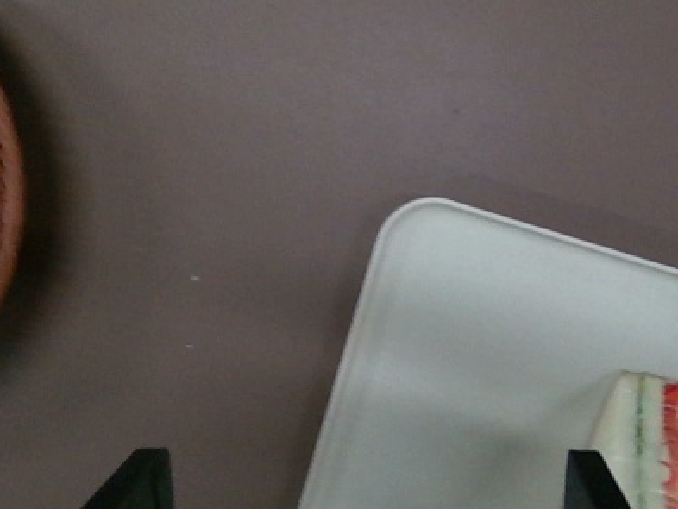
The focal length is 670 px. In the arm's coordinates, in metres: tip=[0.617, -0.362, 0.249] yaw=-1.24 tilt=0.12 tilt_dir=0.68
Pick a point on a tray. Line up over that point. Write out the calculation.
Tray: pixel (497, 328)
Spot straight below the gripper: (418, 307)
Gap right in the picture ≈ 0.049 m
Gap up in the picture ≈ -0.012 m
Picture right, in the arm's axes = (cos(yaw), sin(yaw)) = (cos(-1.24), sin(-1.24)) = (0.325, -0.946)
Picture up, in the arm's axes = (-sin(yaw), cos(yaw)) = (0.946, 0.325)
Move = gap right × picture right + gap up × picture up = 0.049 × (0.325, -0.946) + (-0.012) × (0.946, 0.325) = (0.005, -0.050) m
Goal = tip + move = (0.617, -0.362) + (0.005, -0.050) = (0.622, -0.412) m
Length of the move = √(0.005² + (-0.050)²) = 0.050 m
Lined up to begin with (within 0.02 m)? 0.050 ≥ 0.02, so no
